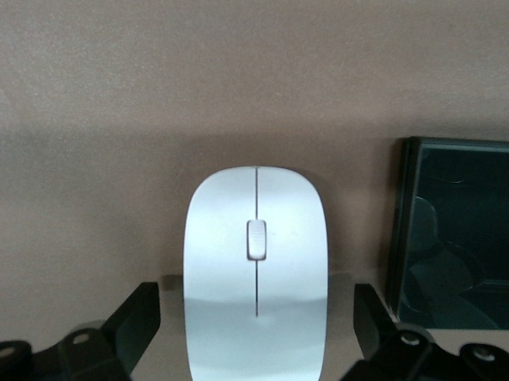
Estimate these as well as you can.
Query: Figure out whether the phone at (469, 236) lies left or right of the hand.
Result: Looks like right.
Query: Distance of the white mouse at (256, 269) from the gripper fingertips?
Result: The fingertips are 0.049 m from the white mouse at (256, 269).
